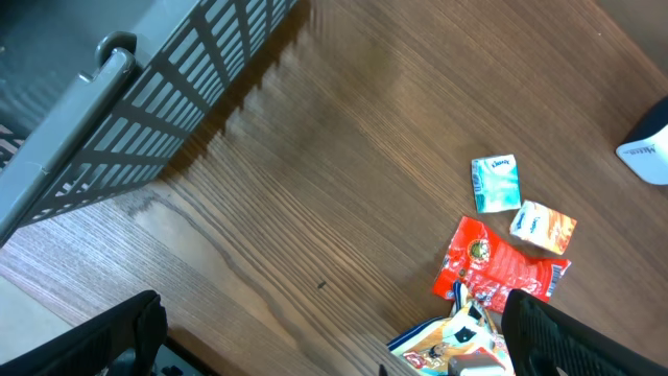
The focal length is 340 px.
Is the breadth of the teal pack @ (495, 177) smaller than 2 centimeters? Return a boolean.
false

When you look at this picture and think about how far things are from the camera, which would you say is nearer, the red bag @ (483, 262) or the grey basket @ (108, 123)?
grey basket

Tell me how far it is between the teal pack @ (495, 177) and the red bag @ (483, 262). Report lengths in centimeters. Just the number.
11.5

